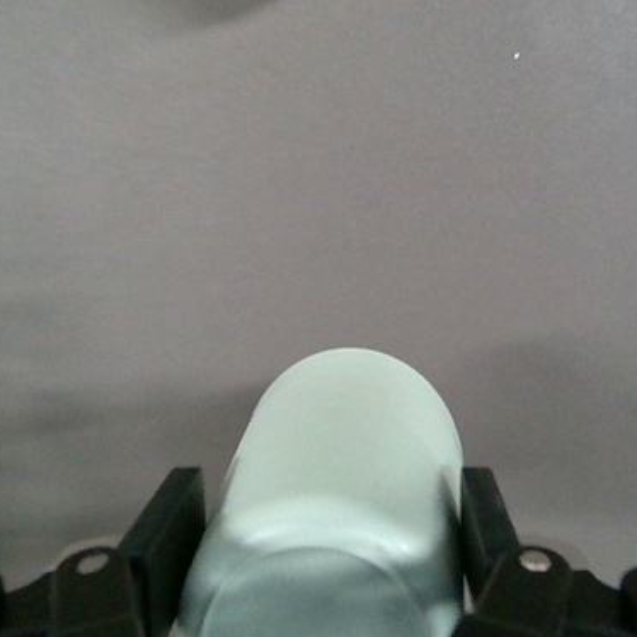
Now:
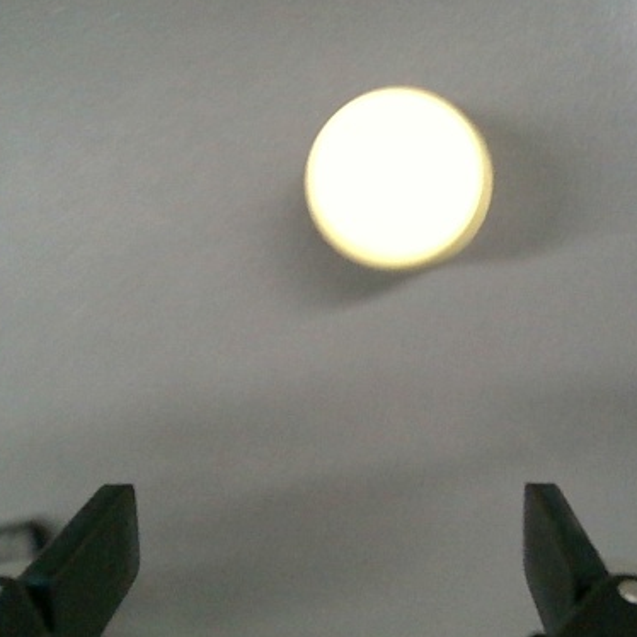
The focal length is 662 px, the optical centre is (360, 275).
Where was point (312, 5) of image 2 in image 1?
out of view
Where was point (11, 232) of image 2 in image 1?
out of view
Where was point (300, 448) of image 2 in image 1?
[149, 177]
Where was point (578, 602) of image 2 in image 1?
on the gripper
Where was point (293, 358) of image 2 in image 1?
[147, 79]
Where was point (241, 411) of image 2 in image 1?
[91, 134]
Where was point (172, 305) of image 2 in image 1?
[27, 16]
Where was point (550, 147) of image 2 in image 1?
out of view
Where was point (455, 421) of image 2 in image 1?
[307, 156]
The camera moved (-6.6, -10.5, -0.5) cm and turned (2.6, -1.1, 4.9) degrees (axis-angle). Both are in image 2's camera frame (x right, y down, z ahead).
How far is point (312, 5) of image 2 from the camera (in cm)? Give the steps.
In image 1: out of view, so can't triangulate
Depth by eye ≈ 28.8 cm
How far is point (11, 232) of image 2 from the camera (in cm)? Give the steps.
In image 1: out of view, so can't triangulate
Depth by eye ≈ 31.2 cm
